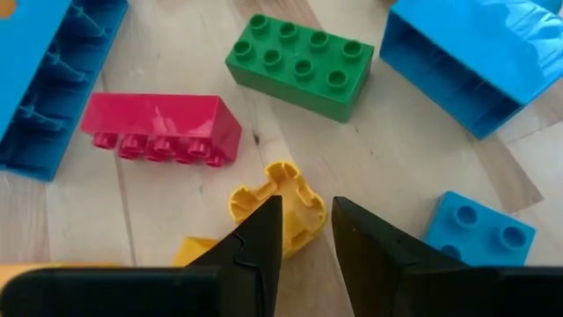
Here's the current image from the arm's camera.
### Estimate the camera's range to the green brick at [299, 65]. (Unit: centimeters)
13.1 centimeters

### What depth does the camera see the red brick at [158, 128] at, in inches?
4.9 inches

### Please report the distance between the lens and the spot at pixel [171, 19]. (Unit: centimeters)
18.2 centimeters

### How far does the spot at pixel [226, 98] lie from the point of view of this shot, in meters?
0.156 meters

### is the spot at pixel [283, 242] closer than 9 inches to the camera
yes

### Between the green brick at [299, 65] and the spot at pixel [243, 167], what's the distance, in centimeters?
5.6 centimeters

